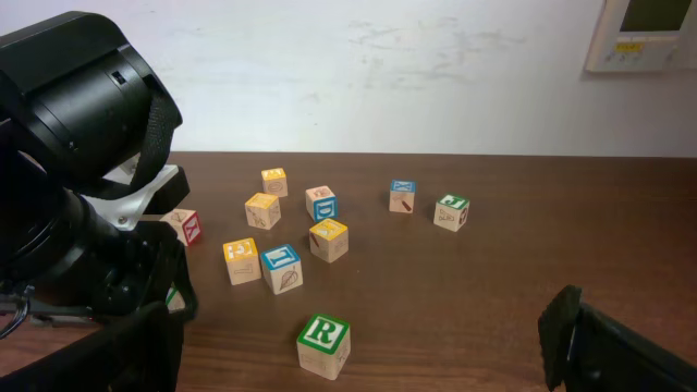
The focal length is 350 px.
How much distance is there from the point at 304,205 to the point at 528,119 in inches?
15.78

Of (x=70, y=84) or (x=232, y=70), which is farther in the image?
(x=232, y=70)

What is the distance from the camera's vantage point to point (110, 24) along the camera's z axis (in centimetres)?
16.5

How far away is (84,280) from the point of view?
0.667ft

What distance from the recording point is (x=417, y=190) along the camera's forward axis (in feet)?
1.672

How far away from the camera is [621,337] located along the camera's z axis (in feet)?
0.227

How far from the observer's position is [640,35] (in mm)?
504

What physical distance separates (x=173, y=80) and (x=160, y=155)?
46.5 centimetres

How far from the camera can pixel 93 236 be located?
0.207 m

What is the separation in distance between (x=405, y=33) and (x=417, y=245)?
329mm

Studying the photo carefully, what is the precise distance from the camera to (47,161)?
0.158 meters

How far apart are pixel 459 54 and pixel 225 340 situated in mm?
500

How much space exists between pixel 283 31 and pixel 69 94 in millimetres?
432

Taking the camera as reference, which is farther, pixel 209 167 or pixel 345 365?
pixel 209 167

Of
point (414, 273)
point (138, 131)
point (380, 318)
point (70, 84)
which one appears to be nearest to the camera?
point (70, 84)

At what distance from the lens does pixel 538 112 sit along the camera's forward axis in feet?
1.898

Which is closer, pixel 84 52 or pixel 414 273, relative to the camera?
pixel 84 52

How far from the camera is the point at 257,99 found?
23.37 inches

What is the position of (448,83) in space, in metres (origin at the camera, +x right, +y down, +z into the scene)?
(0.164, -0.178, 0.563)

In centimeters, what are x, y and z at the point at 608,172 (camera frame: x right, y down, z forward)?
(41.4, -3.5, 55.2)

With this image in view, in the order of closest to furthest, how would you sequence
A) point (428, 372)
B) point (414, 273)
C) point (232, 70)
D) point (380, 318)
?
point (428, 372)
point (380, 318)
point (414, 273)
point (232, 70)

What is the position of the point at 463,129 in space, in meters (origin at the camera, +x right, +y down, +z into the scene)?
(0.200, -0.112, 0.599)

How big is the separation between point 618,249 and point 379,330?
290mm
